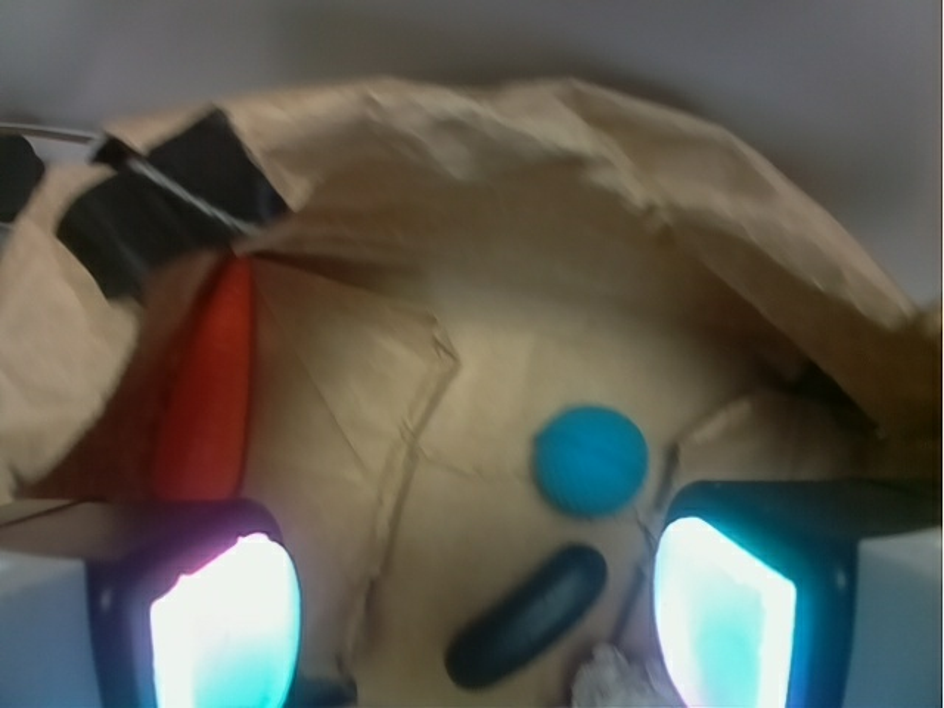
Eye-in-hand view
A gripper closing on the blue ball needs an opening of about 39 mm.
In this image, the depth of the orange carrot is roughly 175 mm.
